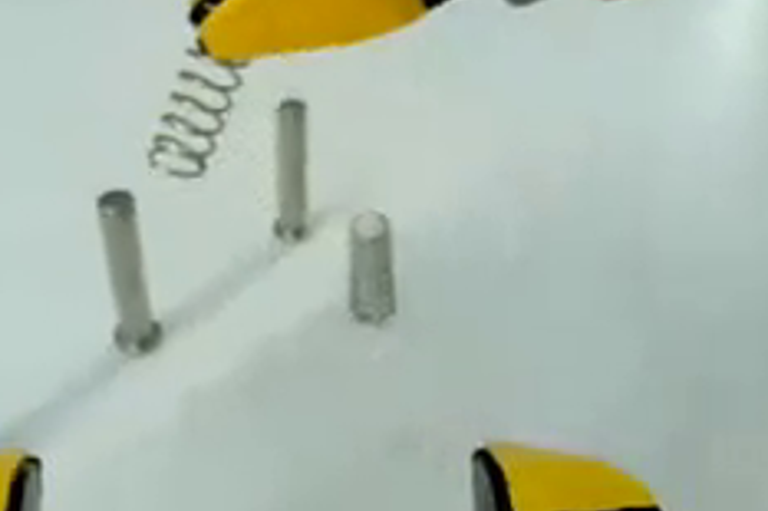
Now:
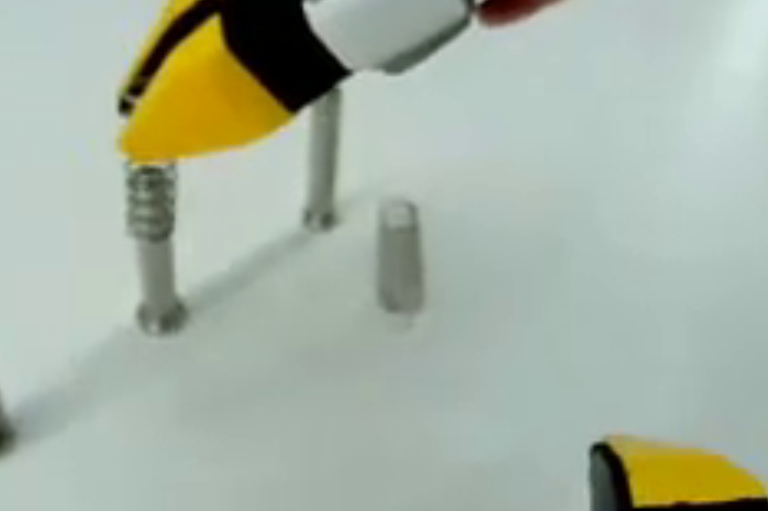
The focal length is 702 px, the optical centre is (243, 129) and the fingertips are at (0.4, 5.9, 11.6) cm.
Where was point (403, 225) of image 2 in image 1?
[375, 236]
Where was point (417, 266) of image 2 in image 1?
[389, 276]
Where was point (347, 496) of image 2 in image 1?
[321, 507]
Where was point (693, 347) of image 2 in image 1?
[671, 339]
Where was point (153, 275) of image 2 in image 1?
[128, 296]
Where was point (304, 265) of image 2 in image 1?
[277, 279]
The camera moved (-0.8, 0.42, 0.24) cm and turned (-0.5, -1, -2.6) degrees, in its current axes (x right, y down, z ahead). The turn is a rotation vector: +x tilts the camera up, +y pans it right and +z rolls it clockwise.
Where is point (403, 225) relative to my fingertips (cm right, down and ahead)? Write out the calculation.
Same point in image 1: (375, 236)
Lens distortion: too large to triangulate
Depth by eye ≈ 26.5 cm
Right of the camera ≈ 6.2 cm
Down from the camera ≈ 3.7 cm
Offset = (right, down, depth) - fingertips = (6.2, 3.7, 26.5) - (0.4, 5.9, 11.6) = (5.8, -2.2, 14.9) cm
Between the fingers? no
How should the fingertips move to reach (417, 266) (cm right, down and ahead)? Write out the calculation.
Same point in image 1: (389, 276)
Lens distortion: too large to triangulate
Depth by eye ≈ 24.6 cm
Right of the camera ≈ 6.3 cm
Down from the camera ≈ 5.0 cm
Offset = (right, down, depth) - fingertips = (6.3, 5.0, 24.6) - (0.4, 5.9, 11.6) = (5.9, -0.9, 13.0) cm
Between the fingers? no
